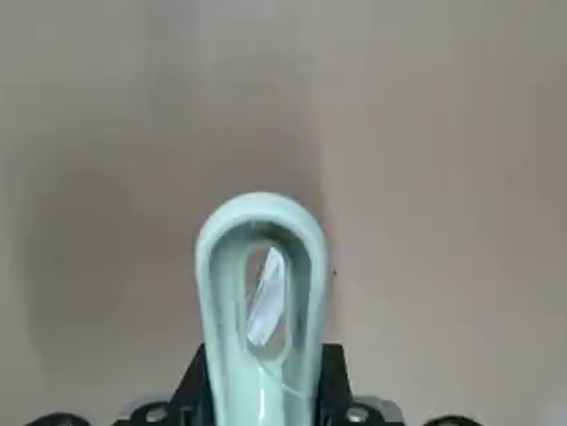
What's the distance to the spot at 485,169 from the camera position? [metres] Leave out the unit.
0.450
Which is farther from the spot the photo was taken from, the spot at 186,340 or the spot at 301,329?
spot at 186,340
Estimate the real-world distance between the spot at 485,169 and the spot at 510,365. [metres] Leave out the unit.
0.188
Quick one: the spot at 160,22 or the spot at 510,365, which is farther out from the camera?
spot at 510,365
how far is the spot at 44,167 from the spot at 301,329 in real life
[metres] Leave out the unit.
0.338
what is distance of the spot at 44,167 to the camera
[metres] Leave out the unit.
0.408
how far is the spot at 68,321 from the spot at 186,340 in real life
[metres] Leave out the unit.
0.095
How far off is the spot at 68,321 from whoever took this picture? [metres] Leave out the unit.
0.433
